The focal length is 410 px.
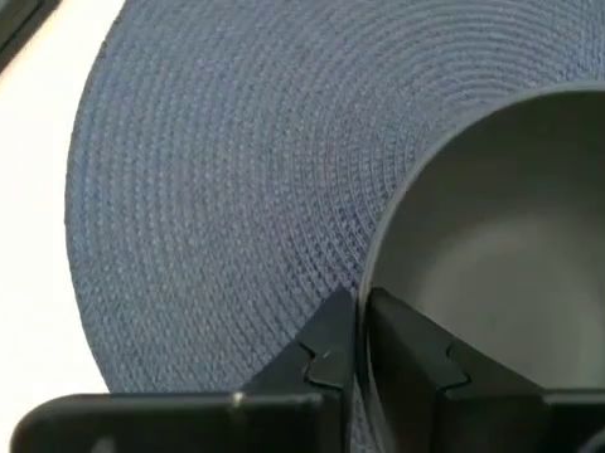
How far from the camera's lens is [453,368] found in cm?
6.2

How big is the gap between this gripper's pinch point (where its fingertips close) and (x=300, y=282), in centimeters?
6.4

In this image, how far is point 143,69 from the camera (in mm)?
187

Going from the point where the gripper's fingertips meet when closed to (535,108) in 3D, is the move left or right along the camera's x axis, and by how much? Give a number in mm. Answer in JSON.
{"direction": "right", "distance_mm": 54}

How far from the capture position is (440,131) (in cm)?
18.6

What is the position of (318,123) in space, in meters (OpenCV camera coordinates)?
(0.007, -0.046, 0.185)

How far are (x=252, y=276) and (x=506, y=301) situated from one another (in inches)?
3.85

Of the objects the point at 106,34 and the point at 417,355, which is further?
the point at 106,34

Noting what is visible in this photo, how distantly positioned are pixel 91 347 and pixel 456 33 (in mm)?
217

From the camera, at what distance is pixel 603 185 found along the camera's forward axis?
134 mm

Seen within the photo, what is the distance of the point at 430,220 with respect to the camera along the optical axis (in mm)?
132

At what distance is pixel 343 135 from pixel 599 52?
13.9 centimetres

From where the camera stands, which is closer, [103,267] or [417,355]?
[417,355]

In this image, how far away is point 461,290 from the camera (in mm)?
141

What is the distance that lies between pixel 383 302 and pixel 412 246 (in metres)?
0.043

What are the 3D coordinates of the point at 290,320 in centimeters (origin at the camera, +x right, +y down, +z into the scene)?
(-0.5, 3.9, 16.8)

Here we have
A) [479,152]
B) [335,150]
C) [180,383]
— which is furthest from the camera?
[335,150]

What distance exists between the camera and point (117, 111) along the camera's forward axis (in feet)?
0.600

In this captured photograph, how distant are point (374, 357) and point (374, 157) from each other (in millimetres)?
109

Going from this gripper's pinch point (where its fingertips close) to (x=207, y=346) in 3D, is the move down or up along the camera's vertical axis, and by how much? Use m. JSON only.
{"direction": "down", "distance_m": 0.028}

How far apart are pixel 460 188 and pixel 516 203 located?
0.025 metres

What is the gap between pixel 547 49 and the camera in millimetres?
197

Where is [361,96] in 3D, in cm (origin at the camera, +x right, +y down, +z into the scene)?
(2.7, -6.0, 18.8)

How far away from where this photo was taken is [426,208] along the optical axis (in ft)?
0.420

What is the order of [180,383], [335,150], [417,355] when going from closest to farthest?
1. [417,355]
2. [180,383]
3. [335,150]

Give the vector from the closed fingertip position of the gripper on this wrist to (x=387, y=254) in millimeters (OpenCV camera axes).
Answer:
(11, -12, 14)
